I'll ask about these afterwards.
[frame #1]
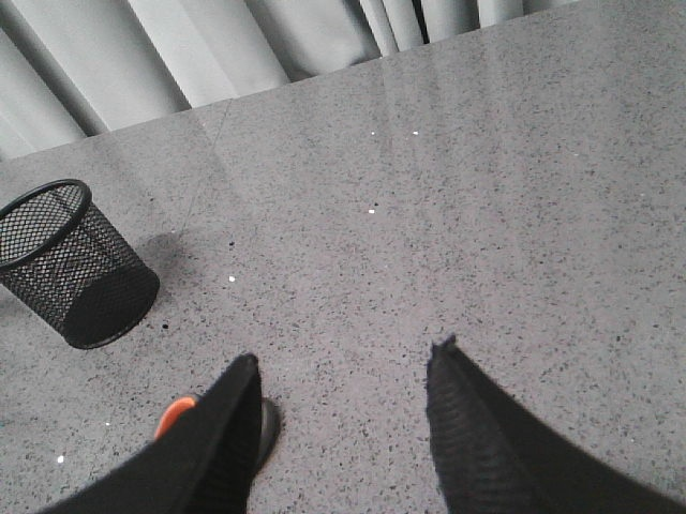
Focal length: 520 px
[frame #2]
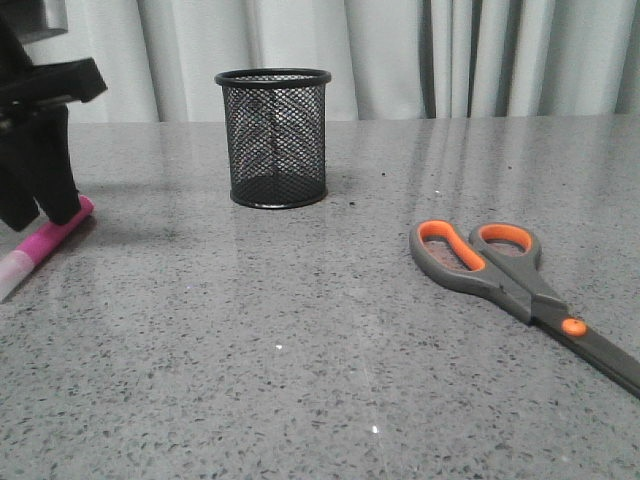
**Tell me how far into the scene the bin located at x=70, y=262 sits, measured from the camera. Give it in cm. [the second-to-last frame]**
35.2 cm

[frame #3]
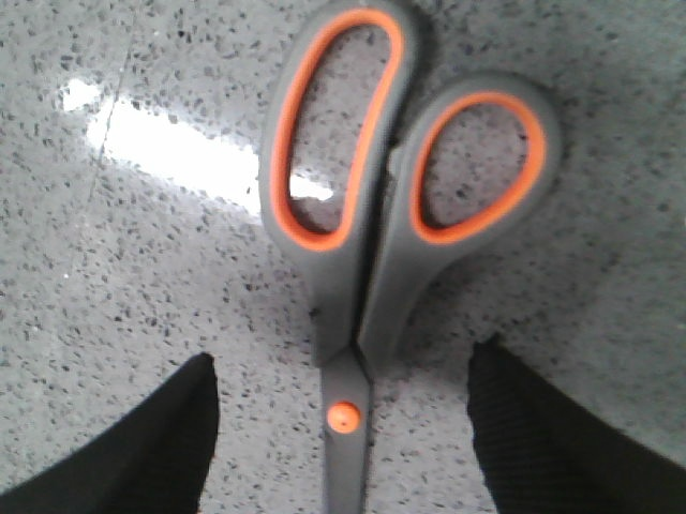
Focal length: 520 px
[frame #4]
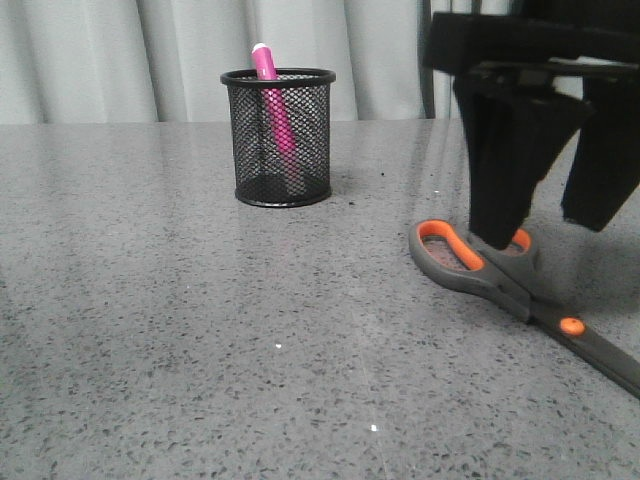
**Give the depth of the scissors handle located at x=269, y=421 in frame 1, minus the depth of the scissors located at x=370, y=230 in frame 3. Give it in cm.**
15.0 cm

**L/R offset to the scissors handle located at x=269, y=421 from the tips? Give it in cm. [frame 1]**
Left by 4.3 cm

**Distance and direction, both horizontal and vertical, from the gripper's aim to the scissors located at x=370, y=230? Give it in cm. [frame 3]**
Right by 0.7 cm and up by 2.2 cm

